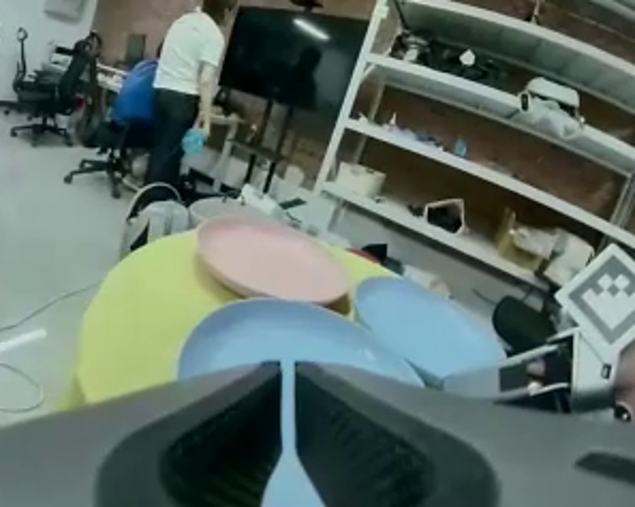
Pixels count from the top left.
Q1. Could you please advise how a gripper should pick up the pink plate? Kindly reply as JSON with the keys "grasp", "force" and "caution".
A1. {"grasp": "pinch the exposed rim with one finger above and one below", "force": "gentle but firm", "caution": "lift slowly and keep it level so it does not knock the nearby plates"}

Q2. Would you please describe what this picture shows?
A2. A gripper is held over a round yellow surface with pink and blue plates, in a room with white shelves, a large dark screen, office chairs and a person standing in the background.

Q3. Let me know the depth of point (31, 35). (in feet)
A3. About 9.2 feet

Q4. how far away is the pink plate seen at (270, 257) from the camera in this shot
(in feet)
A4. About 1.8 feet

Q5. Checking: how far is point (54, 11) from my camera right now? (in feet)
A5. About 9.5 feet

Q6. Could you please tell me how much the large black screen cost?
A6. Sorry, I can't tell its price.

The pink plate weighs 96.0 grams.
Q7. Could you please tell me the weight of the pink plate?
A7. The pink plate weighs 96.0 grams.

